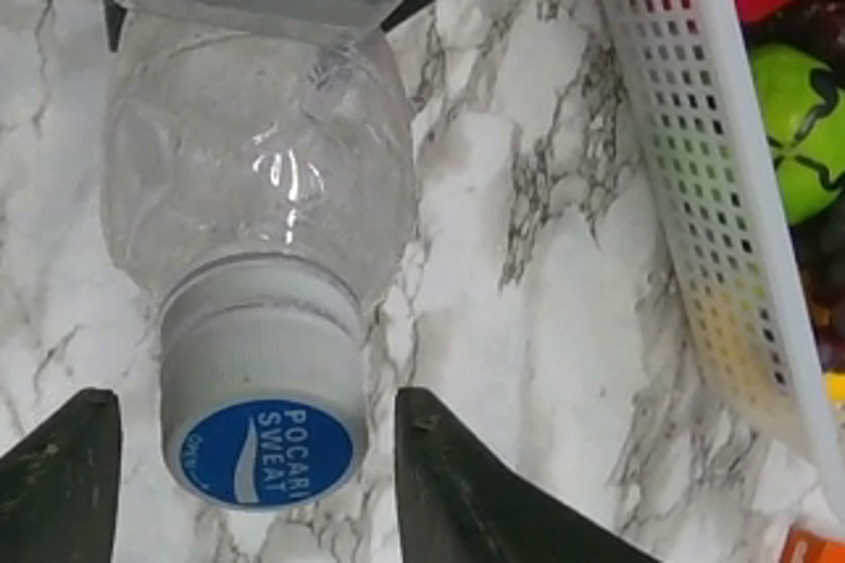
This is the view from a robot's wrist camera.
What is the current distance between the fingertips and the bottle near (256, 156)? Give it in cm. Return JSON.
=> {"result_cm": 4}
